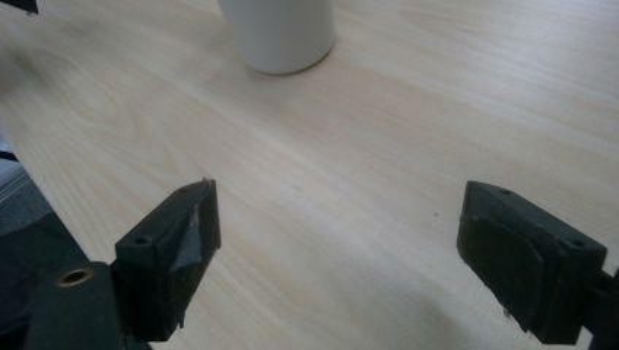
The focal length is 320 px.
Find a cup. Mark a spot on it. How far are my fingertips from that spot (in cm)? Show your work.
Where the fingertips would meet: at (334, 193), depth ≈ 11.2 cm
Cup: at (282, 29), depth ≈ 19.2 cm
Forward = object depth − fingertip depth = 19.2 − 11.2 = 8.0 cm
Right of the fingertips ≈ -2.5 cm
Down from the fingertips ≈ -9.5 cm
Distance = √(forward² + right² + down²) = √(8.0² + (-2.5)² + (-9.5)²) = 12.7 cm
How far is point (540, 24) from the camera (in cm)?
20.0
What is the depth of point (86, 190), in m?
0.191
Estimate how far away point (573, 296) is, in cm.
6.4
